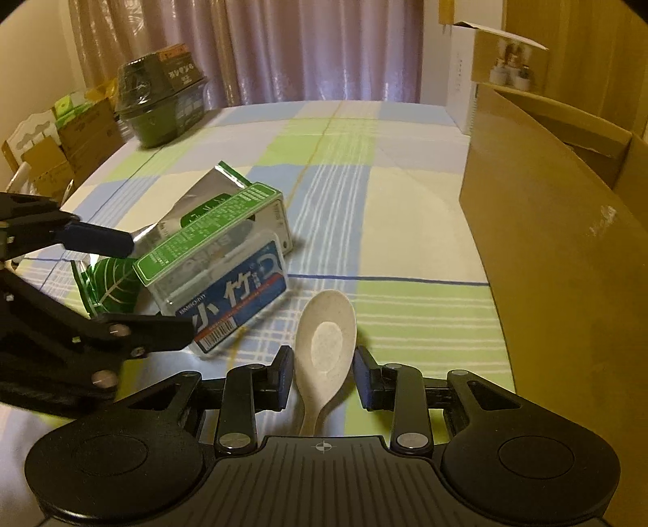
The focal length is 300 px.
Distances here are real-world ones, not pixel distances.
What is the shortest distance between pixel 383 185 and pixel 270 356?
21.1cm

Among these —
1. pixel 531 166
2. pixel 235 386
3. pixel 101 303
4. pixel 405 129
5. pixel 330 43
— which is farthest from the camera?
pixel 330 43

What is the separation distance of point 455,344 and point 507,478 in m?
0.147

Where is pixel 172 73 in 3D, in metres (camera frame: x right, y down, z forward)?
(-0.250, -0.349, 0.374)

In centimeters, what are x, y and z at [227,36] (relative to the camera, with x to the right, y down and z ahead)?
(-40.6, -105.3, 93.9)

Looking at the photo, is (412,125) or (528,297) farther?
(412,125)

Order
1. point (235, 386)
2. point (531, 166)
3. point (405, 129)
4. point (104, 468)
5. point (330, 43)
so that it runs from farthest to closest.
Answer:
point (330, 43) > point (405, 129) > point (531, 166) > point (235, 386) > point (104, 468)

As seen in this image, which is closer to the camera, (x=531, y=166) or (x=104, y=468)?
(x=104, y=468)

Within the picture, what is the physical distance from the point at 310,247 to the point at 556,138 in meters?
0.193

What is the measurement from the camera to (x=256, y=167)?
34.4 cm

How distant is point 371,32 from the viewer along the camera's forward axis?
3.069 feet

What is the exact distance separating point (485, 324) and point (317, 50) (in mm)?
1349

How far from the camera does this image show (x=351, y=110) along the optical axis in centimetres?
46.5

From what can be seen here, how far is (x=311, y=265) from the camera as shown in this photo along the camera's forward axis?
23.2 cm

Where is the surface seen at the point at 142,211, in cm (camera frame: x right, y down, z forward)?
(-21.4, -8.5, 31.0)

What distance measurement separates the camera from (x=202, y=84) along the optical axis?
17.84 inches

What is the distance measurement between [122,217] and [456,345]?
0.372 meters

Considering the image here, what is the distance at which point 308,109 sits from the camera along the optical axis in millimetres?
481

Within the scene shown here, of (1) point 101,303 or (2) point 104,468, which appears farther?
(1) point 101,303

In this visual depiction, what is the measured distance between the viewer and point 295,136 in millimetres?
398

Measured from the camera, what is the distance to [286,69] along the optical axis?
1.111 meters

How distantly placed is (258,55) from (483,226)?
1331 millimetres

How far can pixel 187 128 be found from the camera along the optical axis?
473mm
